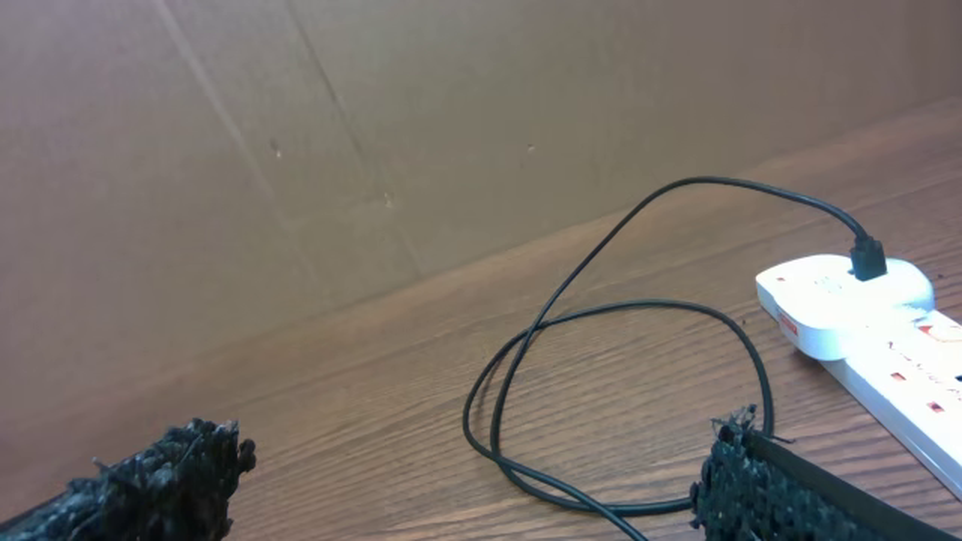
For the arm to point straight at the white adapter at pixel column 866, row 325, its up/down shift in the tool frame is 2.5in down.
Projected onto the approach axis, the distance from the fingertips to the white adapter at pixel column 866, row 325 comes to 5.9in.
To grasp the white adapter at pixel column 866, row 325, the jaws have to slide right.
